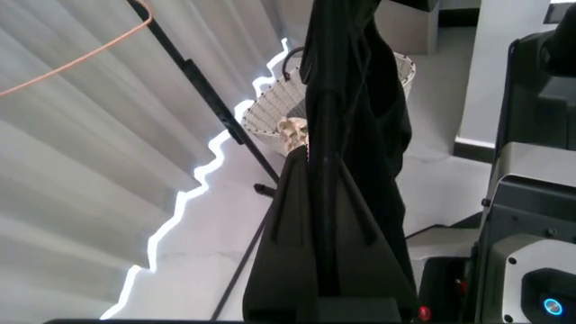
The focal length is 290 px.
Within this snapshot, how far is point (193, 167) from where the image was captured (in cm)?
144.8

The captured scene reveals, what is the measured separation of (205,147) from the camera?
4.866 feet

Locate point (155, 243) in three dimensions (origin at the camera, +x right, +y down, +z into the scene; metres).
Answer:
(-0.585, 0.365, 1.331)

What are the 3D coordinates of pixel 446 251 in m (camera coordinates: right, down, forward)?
(0.393, 0.212, 0.699)

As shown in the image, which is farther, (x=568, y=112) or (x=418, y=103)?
(x=418, y=103)

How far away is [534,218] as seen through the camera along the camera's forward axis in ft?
1.128

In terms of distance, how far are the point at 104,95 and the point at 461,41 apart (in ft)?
5.098

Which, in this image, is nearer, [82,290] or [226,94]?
[82,290]

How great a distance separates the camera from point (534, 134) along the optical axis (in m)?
0.404

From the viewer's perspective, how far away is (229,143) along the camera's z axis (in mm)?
1518

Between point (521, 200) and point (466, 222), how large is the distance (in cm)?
46.1

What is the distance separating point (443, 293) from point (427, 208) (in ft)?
1.268

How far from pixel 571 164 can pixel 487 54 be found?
0.502 meters

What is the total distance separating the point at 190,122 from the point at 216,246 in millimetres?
585

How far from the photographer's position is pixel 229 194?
1350 millimetres

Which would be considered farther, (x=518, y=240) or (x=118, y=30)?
(x=118, y=30)

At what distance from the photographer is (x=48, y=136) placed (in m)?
0.933

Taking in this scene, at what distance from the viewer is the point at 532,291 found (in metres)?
0.300

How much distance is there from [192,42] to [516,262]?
4.380ft

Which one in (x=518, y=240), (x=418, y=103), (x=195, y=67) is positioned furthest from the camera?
(x=418, y=103)

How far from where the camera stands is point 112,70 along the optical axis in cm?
105.9

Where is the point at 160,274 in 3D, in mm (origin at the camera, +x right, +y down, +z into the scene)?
(-522, 474, 1240)

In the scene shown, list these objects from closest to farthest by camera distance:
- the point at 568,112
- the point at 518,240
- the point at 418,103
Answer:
the point at 518,240 < the point at 568,112 < the point at 418,103
